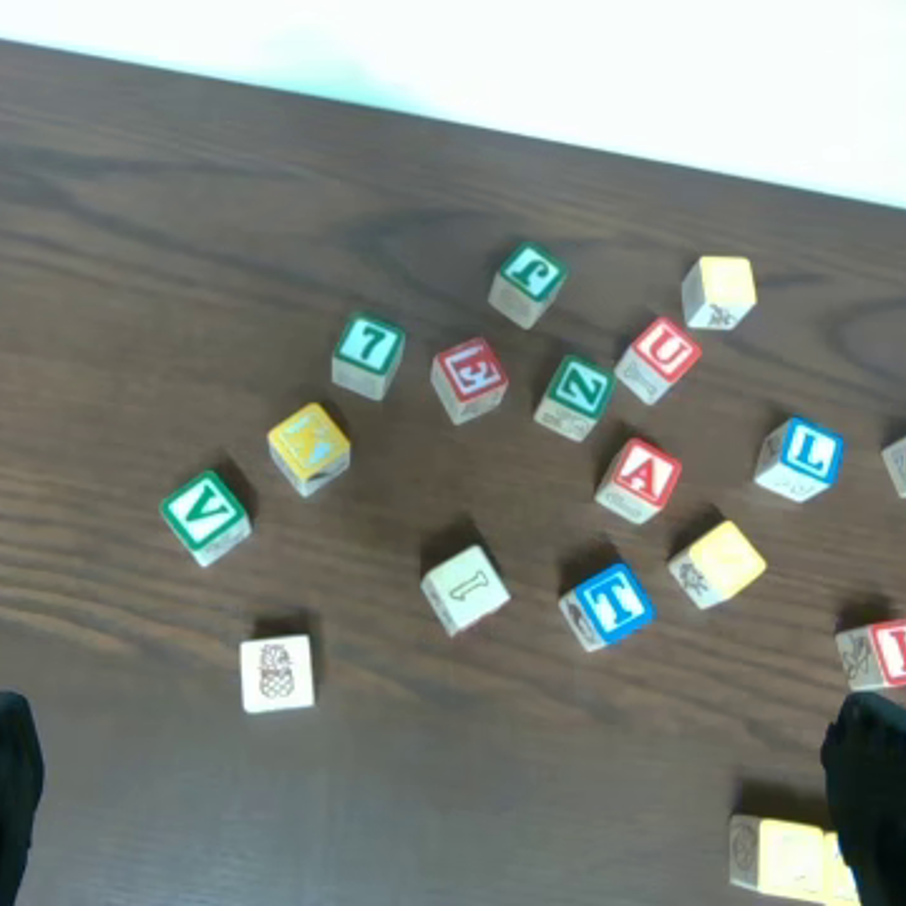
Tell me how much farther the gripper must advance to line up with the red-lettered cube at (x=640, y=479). 29.5 cm
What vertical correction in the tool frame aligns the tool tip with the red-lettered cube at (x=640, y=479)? 12.1 cm down
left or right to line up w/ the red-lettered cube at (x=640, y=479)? right
